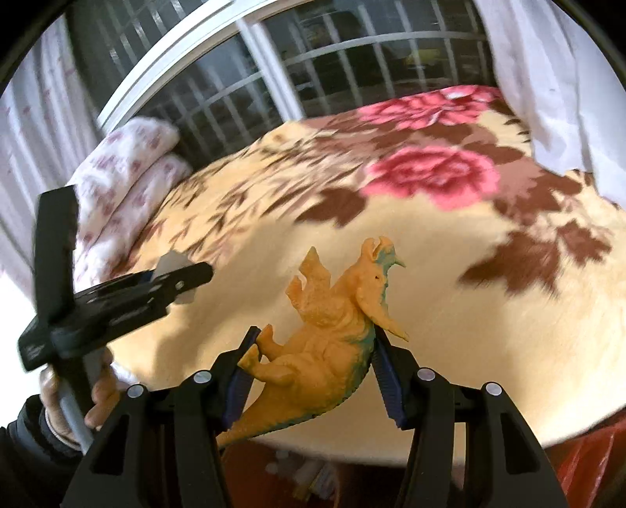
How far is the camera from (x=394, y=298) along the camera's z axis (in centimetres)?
18.1

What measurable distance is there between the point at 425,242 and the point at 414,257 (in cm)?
2.8

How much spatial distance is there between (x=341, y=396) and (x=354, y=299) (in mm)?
40

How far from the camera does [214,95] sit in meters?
0.655

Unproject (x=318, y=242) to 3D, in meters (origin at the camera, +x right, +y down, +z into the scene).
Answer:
(0.003, -0.035, 0.291)

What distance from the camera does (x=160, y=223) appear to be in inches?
20.86

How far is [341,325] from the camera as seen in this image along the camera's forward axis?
9.1cm

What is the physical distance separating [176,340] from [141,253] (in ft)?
1.371

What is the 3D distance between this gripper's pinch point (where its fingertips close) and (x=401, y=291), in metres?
0.089

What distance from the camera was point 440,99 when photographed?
0.424m

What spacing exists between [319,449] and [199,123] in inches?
41.97

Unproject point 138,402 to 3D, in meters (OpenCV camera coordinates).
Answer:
(-0.058, 0.043, 0.054)

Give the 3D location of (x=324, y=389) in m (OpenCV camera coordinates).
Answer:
(0.003, 0.045, 0.083)

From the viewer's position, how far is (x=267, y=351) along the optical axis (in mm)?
97

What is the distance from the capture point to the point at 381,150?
380 mm

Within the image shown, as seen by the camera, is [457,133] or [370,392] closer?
[370,392]

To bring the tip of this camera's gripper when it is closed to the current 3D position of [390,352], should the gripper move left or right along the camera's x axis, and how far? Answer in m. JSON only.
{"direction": "right", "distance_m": 0.029}

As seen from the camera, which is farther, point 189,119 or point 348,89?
point 189,119

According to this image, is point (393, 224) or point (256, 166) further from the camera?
point (256, 166)

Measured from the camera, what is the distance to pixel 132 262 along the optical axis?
0.486 m

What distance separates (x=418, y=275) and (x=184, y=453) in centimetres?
19.5

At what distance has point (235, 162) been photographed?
606 mm

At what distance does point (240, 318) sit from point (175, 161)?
77.5 centimetres

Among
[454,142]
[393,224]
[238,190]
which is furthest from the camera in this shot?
[238,190]

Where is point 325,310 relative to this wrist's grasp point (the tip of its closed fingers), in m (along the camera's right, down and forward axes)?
(0.003, -0.021, -0.037)

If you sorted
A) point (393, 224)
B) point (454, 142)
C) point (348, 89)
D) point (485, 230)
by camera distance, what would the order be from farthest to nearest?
point (348, 89)
point (454, 142)
point (393, 224)
point (485, 230)

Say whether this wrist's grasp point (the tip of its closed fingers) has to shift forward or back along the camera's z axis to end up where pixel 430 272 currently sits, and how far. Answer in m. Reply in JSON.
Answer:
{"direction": "forward", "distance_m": 0.057}
